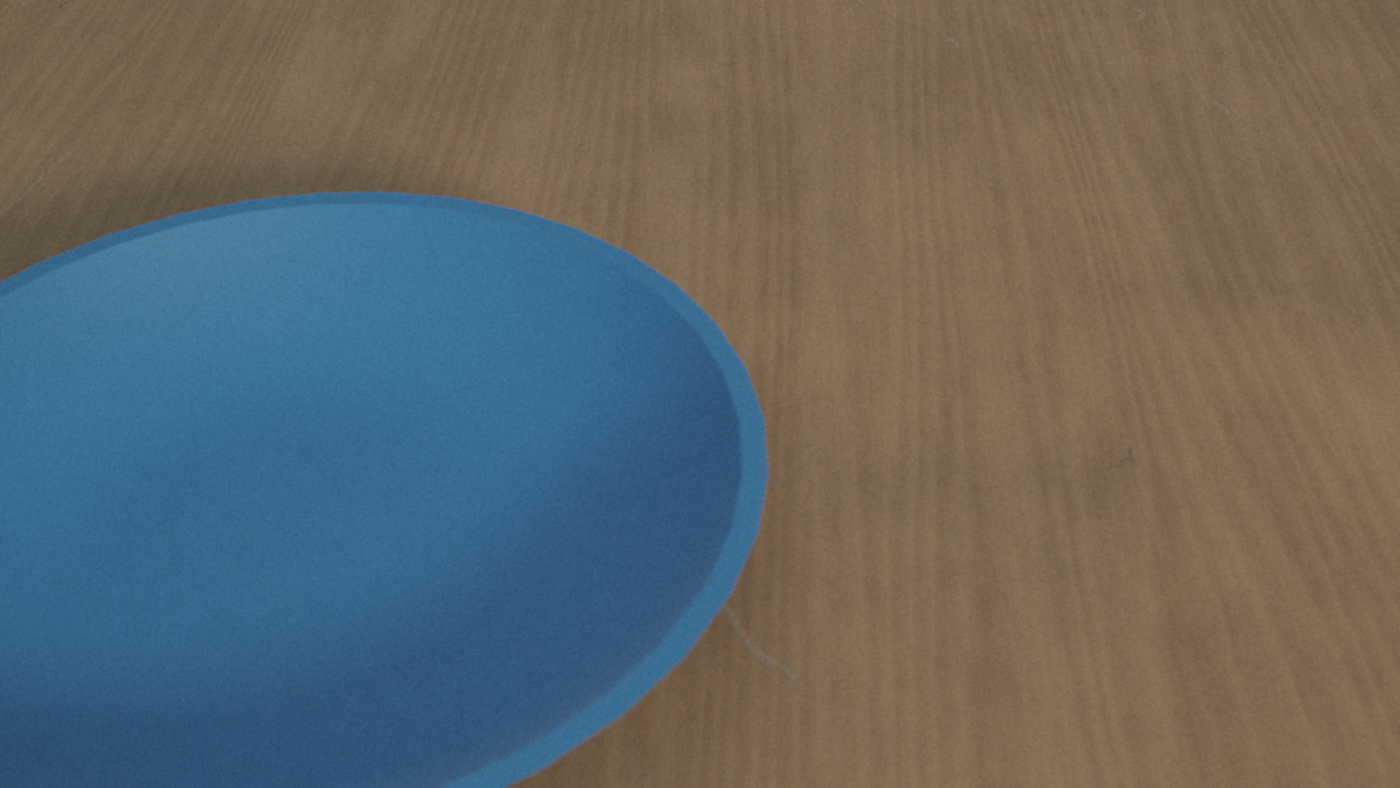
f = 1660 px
distance from camera to the bowl near (x=354, y=496)? I need it in centimeters. Round it. Number only.
21
Can you tell me whether point (x=1265, y=86) or point (x=377, y=265) is closer to the camera?
point (x=377, y=265)
What's the depth to point (x=702, y=550)? I need it in centimeters. Round it. Number only.
19
What's the range from the camera to point (x=756, y=778)? I need it in centimeters. Round it. Number only.
18
